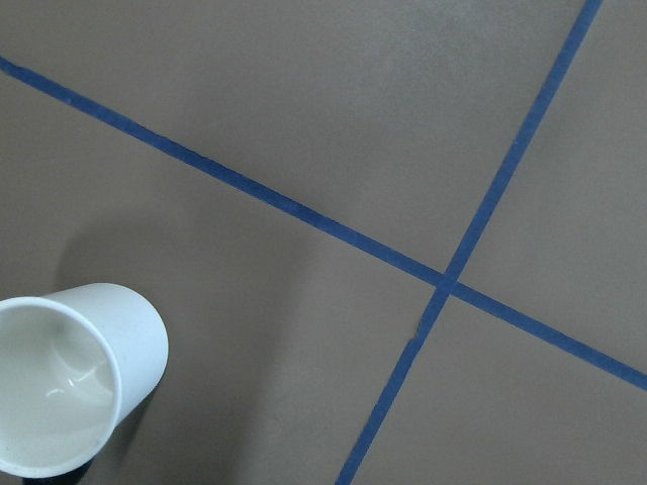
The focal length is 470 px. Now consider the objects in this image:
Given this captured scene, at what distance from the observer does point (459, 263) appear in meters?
0.323

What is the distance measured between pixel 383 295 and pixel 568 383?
142 millimetres

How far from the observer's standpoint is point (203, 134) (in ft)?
1.058

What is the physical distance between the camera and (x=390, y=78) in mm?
317

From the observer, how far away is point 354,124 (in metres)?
0.319

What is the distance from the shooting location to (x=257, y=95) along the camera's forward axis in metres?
0.320

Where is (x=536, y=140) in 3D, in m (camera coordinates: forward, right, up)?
(0.316, 0.143, 0.068)

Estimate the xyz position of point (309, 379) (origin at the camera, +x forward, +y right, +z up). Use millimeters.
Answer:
(330, -11, -98)

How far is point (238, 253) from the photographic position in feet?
1.071

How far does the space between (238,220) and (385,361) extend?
0.143 m

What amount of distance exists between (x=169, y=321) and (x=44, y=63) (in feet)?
0.653

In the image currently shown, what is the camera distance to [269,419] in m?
0.332

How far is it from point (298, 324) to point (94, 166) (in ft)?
0.592

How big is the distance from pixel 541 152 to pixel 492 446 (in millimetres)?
207

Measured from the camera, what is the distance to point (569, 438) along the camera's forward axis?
326 millimetres

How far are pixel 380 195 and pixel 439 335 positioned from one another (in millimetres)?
106

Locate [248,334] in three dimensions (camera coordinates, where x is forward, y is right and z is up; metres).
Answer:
(0.330, -0.054, -0.066)

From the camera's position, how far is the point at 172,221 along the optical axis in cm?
32.7
